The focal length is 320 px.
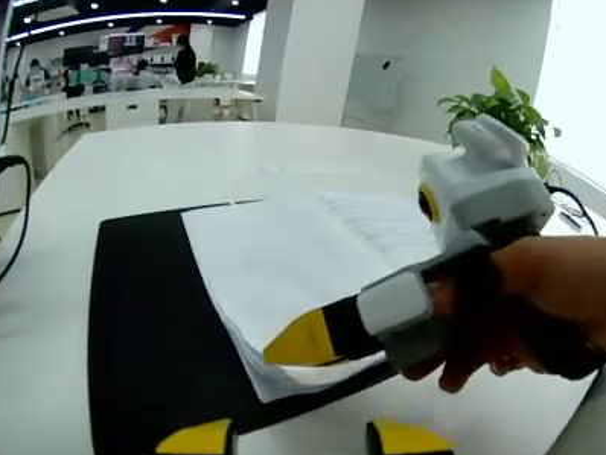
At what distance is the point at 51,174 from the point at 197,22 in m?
7.29

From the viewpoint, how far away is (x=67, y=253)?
0.963 ft

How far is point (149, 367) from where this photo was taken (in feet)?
0.63

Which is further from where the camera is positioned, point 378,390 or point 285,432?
point 378,390

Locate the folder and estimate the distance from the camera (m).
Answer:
(140, 338), 0.214 m

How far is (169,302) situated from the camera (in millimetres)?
255

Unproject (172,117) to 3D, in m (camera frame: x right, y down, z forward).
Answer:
(-1.933, -1.710, 4.371)

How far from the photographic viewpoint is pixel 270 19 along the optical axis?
2.77 m

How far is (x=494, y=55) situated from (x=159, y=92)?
9.601 ft

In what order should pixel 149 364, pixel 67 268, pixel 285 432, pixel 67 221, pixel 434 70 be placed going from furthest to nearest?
pixel 434 70, pixel 67 221, pixel 67 268, pixel 149 364, pixel 285 432

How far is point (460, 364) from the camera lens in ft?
0.50

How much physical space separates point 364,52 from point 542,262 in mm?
4195

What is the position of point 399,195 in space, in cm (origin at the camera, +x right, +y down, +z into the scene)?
(18.6, -6.5, 60.0)

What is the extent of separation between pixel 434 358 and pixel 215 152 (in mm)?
638

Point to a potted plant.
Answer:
(498,108)

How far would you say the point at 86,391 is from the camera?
16.1 cm

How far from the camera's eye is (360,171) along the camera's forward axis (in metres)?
0.70

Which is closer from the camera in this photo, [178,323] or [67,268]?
[178,323]

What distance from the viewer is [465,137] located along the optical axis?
16.2 centimetres
